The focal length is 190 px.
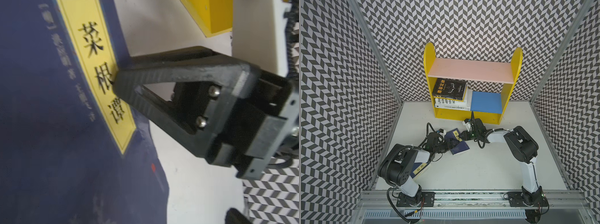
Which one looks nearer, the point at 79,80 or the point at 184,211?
the point at 79,80

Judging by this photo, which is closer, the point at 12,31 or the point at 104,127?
the point at 12,31

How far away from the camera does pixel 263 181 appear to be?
0.672m

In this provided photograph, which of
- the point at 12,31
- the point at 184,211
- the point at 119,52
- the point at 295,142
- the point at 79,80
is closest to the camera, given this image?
the point at 12,31

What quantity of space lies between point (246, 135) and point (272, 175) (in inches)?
25.23

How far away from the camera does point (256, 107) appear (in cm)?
12.0

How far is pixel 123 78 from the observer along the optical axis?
110 mm

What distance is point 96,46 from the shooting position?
0.106 meters

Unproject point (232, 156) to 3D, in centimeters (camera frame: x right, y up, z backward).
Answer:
(5.3, -2.7, -13.7)

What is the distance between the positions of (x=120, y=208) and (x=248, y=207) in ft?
2.329

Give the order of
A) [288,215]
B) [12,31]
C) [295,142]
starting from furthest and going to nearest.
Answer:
1. [288,215]
2. [295,142]
3. [12,31]

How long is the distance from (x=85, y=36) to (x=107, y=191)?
3.36 inches

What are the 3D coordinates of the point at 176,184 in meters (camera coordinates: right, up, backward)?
(0.030, -0.080, -0.238)

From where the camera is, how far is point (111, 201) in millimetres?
119

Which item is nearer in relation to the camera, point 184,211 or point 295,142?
point 295,142

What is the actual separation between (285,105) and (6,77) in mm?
138

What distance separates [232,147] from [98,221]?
0.298ft

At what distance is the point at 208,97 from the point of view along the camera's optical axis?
0.124m

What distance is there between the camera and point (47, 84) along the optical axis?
79mm

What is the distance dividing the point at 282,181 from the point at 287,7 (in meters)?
0.652

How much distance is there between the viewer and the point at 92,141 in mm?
107

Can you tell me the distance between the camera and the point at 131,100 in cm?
11.5

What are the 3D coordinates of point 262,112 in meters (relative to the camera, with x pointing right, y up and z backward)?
(0.063, 0.000, -0.119)
